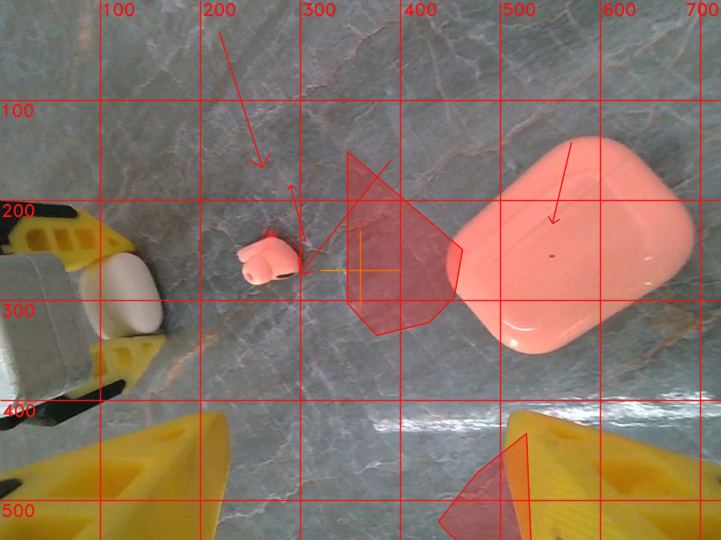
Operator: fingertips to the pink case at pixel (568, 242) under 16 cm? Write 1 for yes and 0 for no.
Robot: 1
